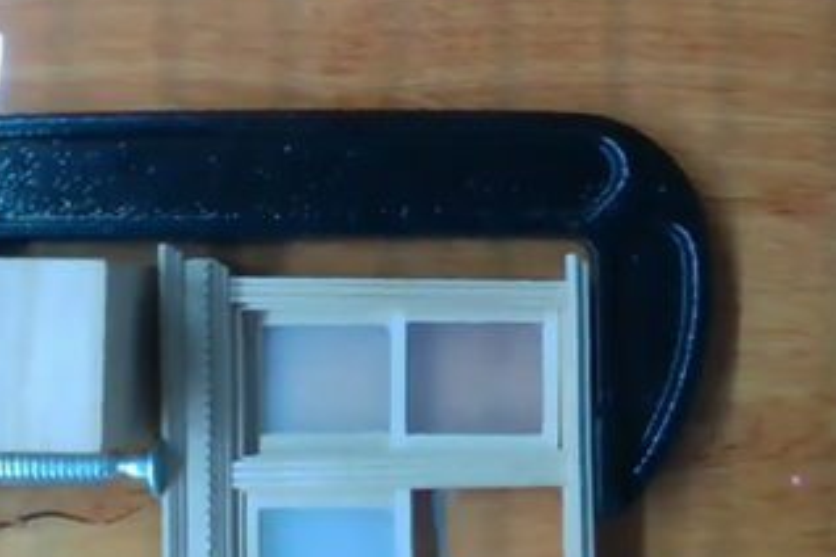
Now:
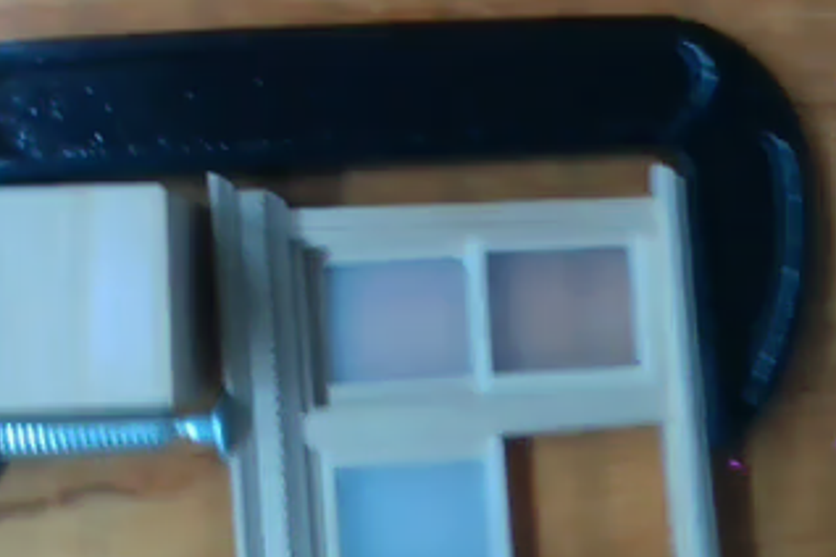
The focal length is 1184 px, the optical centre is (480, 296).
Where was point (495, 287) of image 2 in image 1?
[415, 354]
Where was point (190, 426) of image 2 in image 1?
[130, 465]
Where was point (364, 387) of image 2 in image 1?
[291, 438]
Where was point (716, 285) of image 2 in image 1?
[614, 364]
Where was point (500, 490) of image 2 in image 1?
[407, 537]
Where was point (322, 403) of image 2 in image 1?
[252, 450]
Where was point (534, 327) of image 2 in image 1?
[451, 391]
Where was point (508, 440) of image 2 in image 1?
[417, 493]
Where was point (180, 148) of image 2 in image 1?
[138, 216]
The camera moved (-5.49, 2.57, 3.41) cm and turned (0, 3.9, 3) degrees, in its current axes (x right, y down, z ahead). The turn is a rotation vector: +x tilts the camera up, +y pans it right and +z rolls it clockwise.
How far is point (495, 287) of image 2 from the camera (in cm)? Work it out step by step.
In image 1: (415, 354)
Lens distortion: small
Corrected for the turn = (415, 354) rotated by (0, -3.9, -3) degrees = (337, 360)
Shift in x = 337 - 495 = -158 px
Pixels from centre = 337 - 480 = -143 px
Depth = (focal length × move right - pixels from centre × move ahead) / shift = (1184 × (-5.49) - (-143) × 3.41) / (-158) = (-6500.16 - (-487.63)) / (-158) = -6012.53 / (-158) = 38.1 cm
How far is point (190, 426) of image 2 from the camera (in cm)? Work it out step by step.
In image 1: (130, 465)
Lens distortion: small
Corrected for the turn = (130, 465) rotated by (0, -3.9, -3) degrees = (50, 489)
Shift in x = 50 - 190 = -140 px
Pixels from centre = 50 - 480 = -430 px
Depth = (focal length × move right - pixels from centre × move ahead) / shift = (1184 × (-5.49) - (-430) × 3.41) / (-140) = (-6500.16 - (-1466.3)) / (-140) = -5033.86 / (-140) = 36.0 cm
